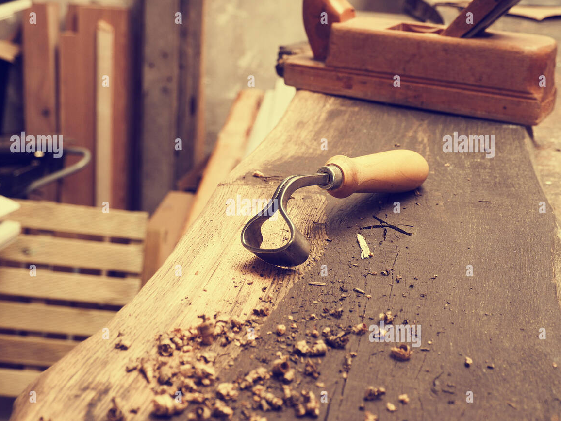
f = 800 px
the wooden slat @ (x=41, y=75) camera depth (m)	3.22
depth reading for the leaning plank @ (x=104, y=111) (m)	3.27
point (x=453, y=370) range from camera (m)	1.60
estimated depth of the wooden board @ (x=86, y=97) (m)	3.27
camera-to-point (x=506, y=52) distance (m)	2.08
